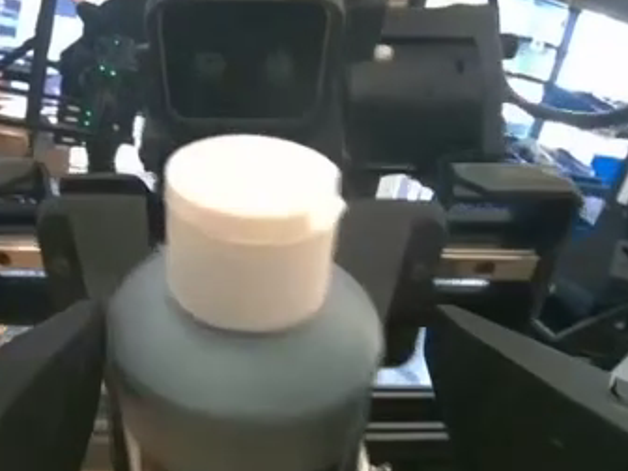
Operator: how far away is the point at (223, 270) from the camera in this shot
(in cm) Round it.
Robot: It's roughly 9 cm from the lens.
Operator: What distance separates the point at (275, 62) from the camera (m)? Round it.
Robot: 0.16 m from the camera.
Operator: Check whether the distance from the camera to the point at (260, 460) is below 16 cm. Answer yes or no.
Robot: yes
